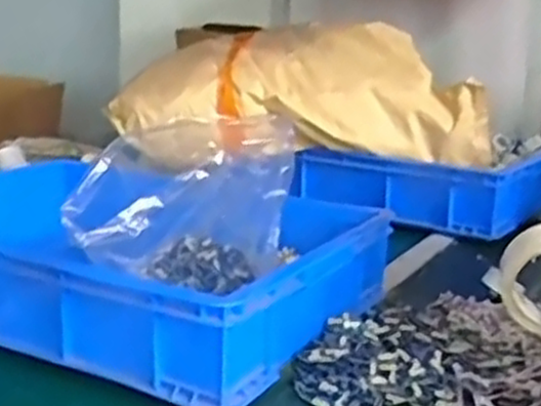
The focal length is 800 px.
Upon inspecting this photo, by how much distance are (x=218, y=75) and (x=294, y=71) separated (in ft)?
0.460

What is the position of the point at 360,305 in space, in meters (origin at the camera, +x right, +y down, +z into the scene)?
(0.109, 0.124, 0.973)

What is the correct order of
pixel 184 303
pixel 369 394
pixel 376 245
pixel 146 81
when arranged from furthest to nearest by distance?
pixel 146 81
pixel 376 245
pixel 369 394
pixel 184 303

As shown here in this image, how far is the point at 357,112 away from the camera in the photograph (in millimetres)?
1412

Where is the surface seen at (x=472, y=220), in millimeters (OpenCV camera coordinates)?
(342, 30, 1358)

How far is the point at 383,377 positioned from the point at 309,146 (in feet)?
2.322

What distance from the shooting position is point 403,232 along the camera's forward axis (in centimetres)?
138.8

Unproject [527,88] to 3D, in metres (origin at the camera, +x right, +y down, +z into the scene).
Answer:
(0.671, -0.299, 2.103)

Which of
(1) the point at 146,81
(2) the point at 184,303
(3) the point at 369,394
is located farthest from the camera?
(1) the point at 146,81

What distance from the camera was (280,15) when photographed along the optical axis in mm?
2350

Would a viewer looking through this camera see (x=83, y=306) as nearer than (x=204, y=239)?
Yes

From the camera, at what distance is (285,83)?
1.457m

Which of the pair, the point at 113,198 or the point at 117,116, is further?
the point at 117,116

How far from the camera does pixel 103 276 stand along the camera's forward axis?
785mm

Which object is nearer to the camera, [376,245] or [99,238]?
[99,238]

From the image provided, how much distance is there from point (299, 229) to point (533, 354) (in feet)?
1.144

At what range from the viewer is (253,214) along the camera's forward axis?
896mm

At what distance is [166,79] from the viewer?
4.589 ft

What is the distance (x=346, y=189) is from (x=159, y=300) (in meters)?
0.788

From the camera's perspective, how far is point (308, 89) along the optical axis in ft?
4.757

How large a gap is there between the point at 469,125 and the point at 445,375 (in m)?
0.666

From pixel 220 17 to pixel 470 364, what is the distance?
1.791 meters

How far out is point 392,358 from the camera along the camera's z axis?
858 millimetres
